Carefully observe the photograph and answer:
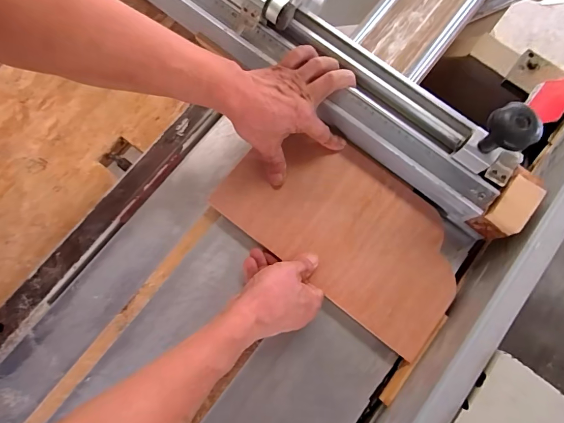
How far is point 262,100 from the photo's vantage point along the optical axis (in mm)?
402

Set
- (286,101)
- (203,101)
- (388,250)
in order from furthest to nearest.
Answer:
(388,250)
(286,101)
(203,101)

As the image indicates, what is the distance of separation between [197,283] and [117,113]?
27.4 cm

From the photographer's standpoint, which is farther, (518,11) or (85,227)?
(518,11)

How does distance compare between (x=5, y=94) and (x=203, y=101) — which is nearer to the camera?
(x=203, y=101)

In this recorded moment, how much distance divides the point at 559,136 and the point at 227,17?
49.1cm

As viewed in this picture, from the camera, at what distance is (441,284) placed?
0.446 meters

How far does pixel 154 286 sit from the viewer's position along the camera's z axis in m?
0.464

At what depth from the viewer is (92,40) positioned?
304mm

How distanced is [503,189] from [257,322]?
32.3 centimetres

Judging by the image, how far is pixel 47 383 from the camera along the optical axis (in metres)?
0.431

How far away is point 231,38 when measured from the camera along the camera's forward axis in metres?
0.479

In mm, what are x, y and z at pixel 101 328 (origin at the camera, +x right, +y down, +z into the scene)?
(-226, 146, 449)

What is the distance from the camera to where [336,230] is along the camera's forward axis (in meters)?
0.464

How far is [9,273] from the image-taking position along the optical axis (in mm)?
467

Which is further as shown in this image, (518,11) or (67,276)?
(518,11)

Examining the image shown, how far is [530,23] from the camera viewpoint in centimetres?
157.3

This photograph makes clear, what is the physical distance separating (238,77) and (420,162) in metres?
0.237

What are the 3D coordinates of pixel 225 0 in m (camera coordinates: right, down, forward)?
(-0.073, -0.273, 0.470)

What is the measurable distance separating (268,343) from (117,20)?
0.386 meters

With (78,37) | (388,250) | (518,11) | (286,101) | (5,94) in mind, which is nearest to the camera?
(78,37)

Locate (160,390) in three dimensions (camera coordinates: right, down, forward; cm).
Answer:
(-10.2, 15.0, 30.2)

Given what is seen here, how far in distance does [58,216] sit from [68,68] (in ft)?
0.793
